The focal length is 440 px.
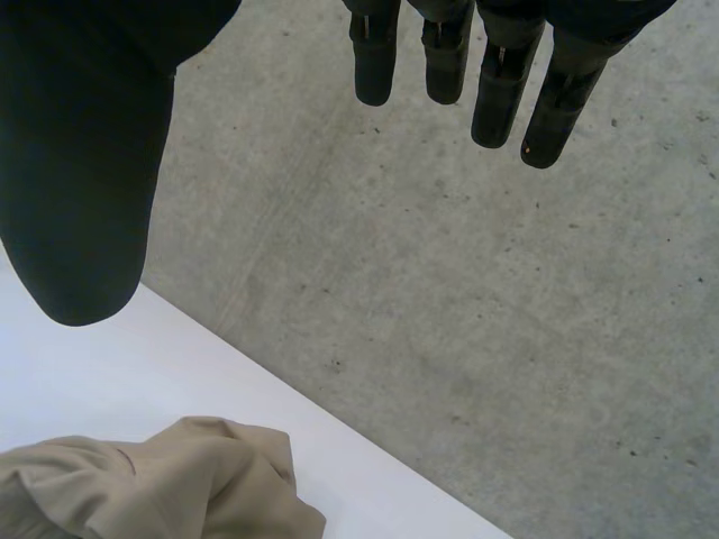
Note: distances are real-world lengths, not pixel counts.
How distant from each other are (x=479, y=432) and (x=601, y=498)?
19.3cm

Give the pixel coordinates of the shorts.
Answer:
[170,484]

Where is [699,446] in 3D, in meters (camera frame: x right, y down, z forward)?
(0.476, 0.250, 0.607)

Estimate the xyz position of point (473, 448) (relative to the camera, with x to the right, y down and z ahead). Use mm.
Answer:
(181, 280, 675)

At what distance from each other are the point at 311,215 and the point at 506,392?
404mm

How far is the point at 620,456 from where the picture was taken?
2.067ft

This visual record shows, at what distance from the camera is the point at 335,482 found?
1.863 feet

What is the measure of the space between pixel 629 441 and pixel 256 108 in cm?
75.8

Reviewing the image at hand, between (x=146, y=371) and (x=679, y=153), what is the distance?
0.77 meters

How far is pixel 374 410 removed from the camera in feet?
2.31

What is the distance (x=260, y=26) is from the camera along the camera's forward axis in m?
0.71

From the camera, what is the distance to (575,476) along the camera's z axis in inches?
25.39

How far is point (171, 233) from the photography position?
30.14 inches

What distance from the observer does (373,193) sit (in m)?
0.69

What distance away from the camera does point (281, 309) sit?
2.397 ft
